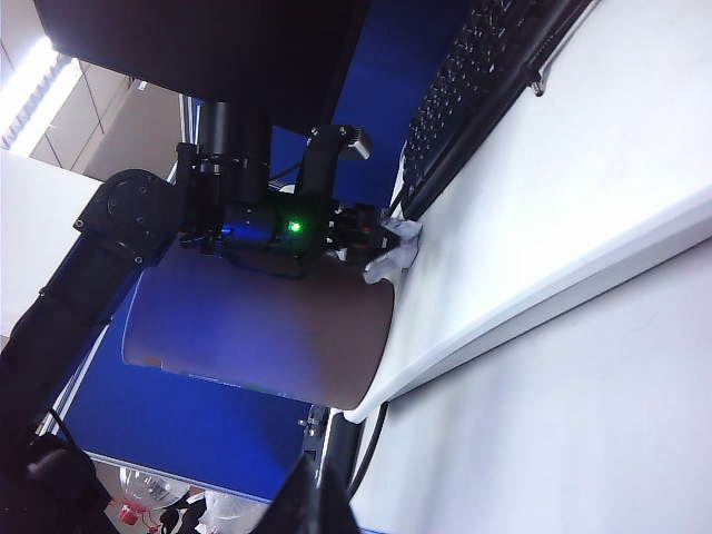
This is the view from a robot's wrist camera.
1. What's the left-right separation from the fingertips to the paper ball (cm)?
3.5 cm right
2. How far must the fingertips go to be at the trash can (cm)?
42.8 cm
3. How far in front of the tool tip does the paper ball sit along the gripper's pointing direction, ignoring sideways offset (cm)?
39.5 cm
